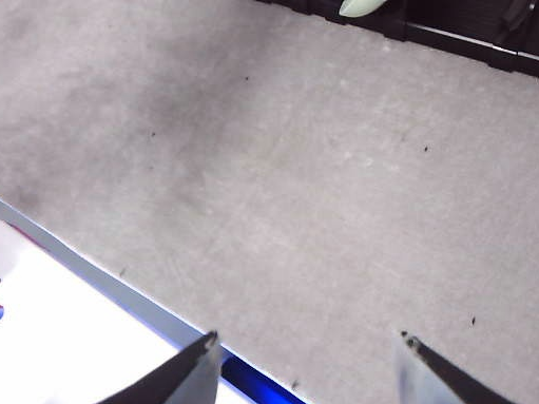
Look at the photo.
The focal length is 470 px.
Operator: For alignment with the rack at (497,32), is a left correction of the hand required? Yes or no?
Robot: no
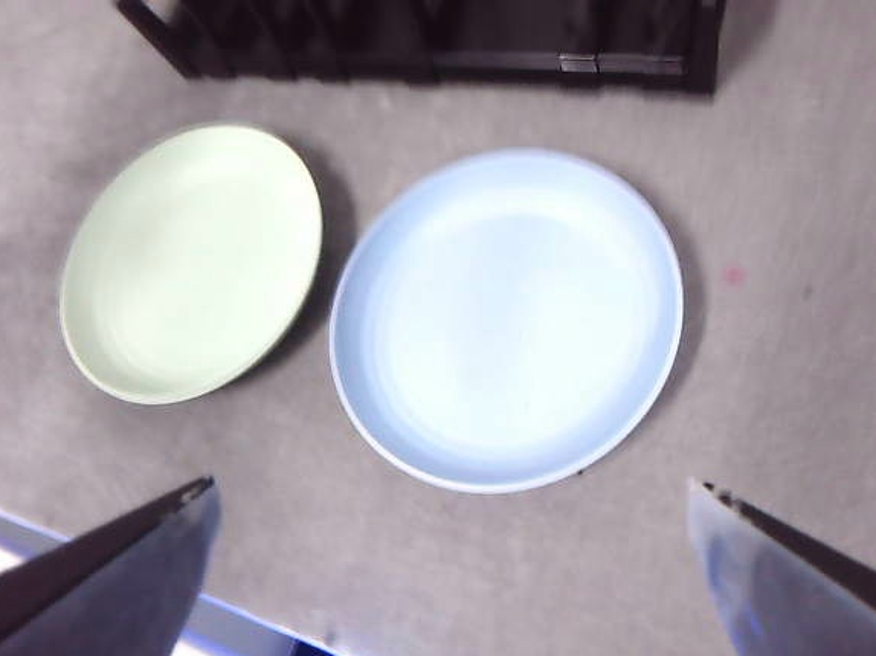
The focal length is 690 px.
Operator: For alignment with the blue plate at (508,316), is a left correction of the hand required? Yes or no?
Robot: no
